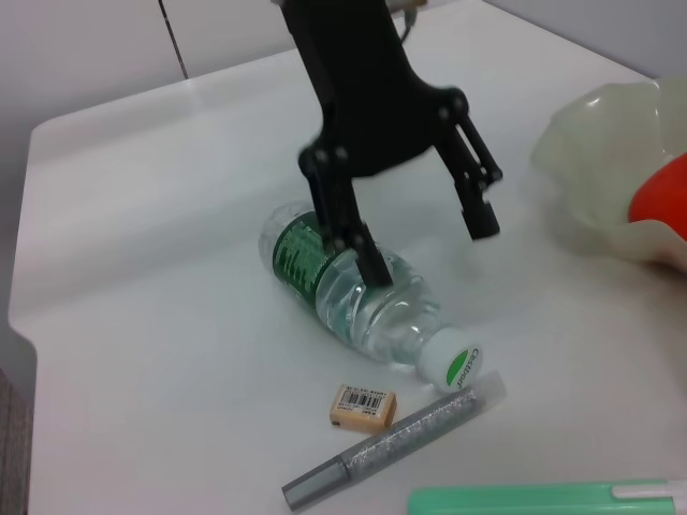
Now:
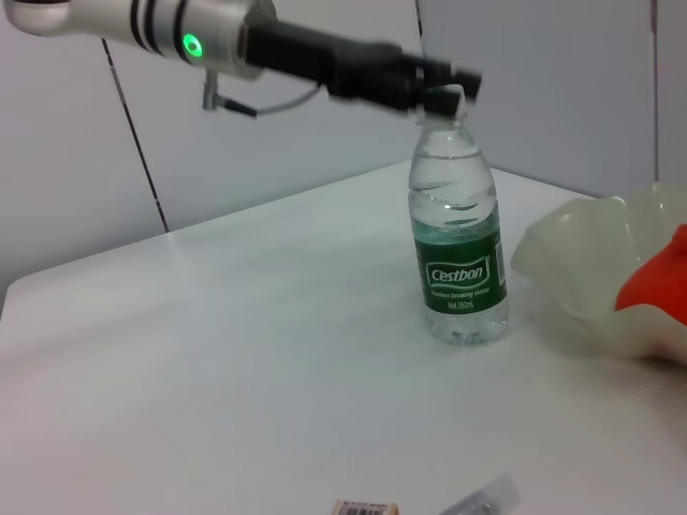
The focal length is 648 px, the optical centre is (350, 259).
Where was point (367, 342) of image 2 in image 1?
[380, 225]
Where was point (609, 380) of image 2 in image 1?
[611, 282]
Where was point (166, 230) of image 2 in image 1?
[184, 74]
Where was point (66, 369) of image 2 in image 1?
[91, 231]
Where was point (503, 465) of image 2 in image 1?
[498, 362]
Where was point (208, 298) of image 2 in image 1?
[226, 163]
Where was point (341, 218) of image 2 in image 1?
hidden
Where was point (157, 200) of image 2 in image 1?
[171, 44]
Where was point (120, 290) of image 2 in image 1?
[139, 146]
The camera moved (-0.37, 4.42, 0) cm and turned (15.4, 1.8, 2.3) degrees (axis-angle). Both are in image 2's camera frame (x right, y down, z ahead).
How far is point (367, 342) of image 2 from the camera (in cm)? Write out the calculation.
In image 1: (380, 225)
Lens distortion: small
Without the rotation = (380, 225) rotated by (-15.4, -1.8, -2.3) degrees = (362, 401)
Shift in y = 401 - 342 = 59 px
Pixels from centre = 401 - 259 = 142 px
Depth = (focal length * move down - pixels from centre * move ahead) / shift = (648 * 4.42 - 142 * 0) / 59 = (2864.16 - 0) / 59 = 2864.16 / 59 = 48.5 cm
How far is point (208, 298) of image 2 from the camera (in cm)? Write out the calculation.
In image 1: (226, 163)
Lens distortion: small
Without the rotation = (226, 163) rotated by (-15.4, -1.8, -2.3) degrees = (205, 344)
Shift in y = 344 - 298 = 46 px
Pixels from centre = 344 - 259 = 85 px
Depth = (focal length * move down - pixels from centre * move ahead) / shift = (648 * 4.42 - 85 * 0) / 46 = (2864.16 - 0) / 46 = 2864.16 / 46 = 62.3 cm
